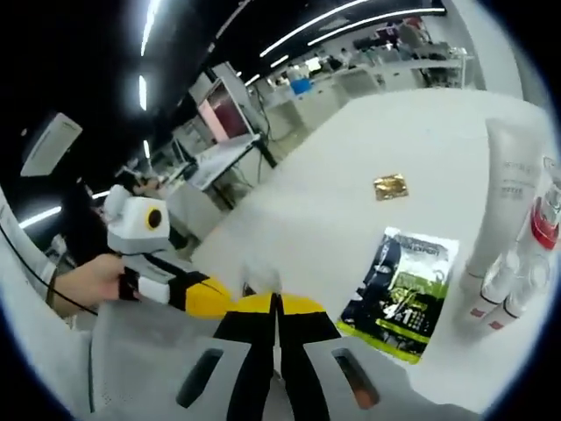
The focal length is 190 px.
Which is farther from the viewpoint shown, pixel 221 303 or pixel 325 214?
pixel 325 214

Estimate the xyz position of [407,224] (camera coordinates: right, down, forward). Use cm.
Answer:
(19.7, 1.9, 23.2)

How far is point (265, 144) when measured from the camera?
2.484 feet

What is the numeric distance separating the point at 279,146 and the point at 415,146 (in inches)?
121.39

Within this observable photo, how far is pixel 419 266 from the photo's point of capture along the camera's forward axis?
6.87 inches

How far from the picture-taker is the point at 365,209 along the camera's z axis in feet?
0.991

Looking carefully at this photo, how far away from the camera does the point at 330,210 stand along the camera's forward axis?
34.9 cm

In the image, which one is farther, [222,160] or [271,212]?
[222,160]

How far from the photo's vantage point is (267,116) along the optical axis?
3188 millimetres

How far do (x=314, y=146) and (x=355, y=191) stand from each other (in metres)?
0.343

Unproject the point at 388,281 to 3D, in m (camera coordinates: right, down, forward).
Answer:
(0.138, 0.087, 0.189)

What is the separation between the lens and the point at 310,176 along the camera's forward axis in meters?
0.483

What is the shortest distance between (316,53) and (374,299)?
516.0cm

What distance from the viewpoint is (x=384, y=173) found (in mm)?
339

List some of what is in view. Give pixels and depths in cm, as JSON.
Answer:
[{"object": "small gold packet", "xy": [390, 186], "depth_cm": 30.3}]

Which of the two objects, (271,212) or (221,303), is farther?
(271,212)

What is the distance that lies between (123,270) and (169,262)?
0.061 m

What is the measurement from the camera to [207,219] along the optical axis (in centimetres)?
188.7
